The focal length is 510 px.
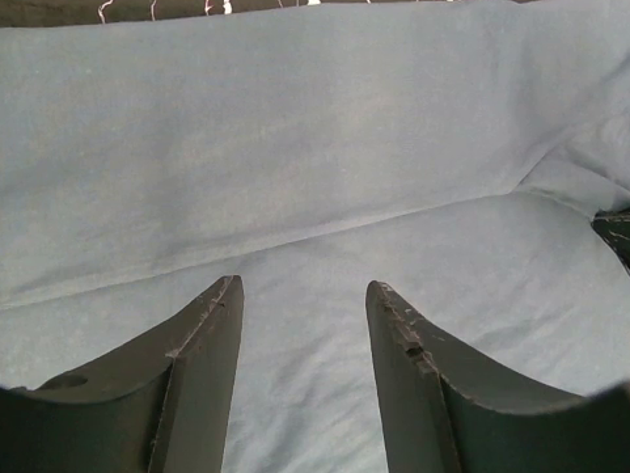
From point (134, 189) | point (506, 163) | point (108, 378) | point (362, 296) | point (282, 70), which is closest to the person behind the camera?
point (108, 378)

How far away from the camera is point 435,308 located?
342mm

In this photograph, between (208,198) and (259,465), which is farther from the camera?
(259,465)

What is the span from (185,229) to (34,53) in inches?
4.48

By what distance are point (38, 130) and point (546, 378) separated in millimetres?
376

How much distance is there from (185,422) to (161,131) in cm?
21.2

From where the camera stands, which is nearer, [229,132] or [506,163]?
[229,132]

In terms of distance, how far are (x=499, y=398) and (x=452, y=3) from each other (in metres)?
0.320

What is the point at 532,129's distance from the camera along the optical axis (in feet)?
1.172

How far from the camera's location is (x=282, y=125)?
0.293 meters

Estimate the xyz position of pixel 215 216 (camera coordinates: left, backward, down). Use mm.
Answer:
(55, -283, -11)

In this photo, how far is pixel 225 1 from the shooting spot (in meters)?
0.276

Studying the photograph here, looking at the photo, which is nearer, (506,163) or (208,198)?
(208,198)

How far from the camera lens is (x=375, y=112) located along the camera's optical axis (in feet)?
1.030

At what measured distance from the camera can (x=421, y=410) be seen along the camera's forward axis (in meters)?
0.086

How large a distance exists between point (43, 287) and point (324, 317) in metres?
0.155

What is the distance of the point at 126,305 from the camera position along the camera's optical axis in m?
0.271

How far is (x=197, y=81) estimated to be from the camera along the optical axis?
274mm

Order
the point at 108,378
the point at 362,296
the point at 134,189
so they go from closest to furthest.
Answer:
the point at 108,378
the point at 134,189
the point at 362,296

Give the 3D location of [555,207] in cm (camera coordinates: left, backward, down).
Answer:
(-17.6, -37.3, -2.1)

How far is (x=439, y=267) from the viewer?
340 millimetres

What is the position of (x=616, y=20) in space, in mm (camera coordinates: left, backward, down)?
(-227, -380, -163)

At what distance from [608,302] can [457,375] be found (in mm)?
384
